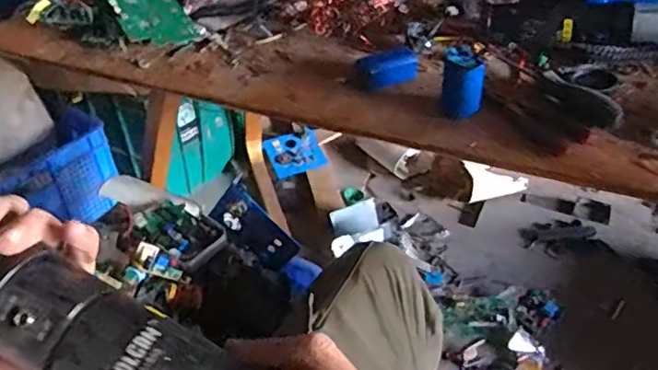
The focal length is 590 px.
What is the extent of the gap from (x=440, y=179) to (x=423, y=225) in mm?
173

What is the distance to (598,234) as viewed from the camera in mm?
1554

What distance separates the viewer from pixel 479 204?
1.64 m

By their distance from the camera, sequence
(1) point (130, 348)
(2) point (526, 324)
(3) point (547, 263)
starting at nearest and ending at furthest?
(1) point (130, 348), (2) point (526, 324), (3) point (547, 263)

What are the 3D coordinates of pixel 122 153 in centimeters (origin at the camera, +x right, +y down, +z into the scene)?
(-57.5, -8.8, 163.2)

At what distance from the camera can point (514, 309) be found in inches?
53.01

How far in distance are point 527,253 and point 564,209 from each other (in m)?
0.23

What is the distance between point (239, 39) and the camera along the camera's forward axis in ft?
2.78

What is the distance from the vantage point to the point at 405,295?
0.73m

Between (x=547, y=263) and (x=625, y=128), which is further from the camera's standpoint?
(x=547, y=263)

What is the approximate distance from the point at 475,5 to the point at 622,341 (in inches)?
36.07

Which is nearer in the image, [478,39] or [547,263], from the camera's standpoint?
[478,39]

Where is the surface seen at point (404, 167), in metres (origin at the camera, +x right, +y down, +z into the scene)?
(0.225, -0.051, 1.760)

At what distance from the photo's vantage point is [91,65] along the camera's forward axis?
819 mm

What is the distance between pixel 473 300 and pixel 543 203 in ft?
1.52

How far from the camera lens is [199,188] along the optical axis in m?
1.72

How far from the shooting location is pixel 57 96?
4.592 feet

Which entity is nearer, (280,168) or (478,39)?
(478,39)

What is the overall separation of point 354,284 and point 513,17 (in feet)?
1.40

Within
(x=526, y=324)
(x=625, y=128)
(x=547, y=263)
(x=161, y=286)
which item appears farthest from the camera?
(x=547, y=263)

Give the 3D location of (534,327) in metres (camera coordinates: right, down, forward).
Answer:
(0.463, 0.322, 1.327)

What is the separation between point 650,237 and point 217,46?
1.29 m

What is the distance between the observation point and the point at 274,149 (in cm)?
180.1
